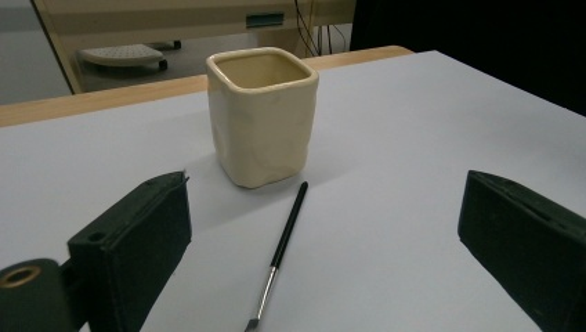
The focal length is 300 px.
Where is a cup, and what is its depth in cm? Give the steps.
Pixel: (274, 143)
Opposite edges: (259, 49), (272, 181)
Size in pixels = √((272 − 259)² + (181 − 49)²) = 133 px
Physical size ≈ 12.7 cm
Depth = focal length × physical size / size in pixels = 300 × 12.7 / 133 = 28.6 cm
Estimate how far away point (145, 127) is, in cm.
35.5
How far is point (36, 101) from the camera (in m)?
0.408
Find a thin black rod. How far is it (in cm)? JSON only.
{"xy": [281, 246], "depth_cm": 24.3}
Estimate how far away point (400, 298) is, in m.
0.224
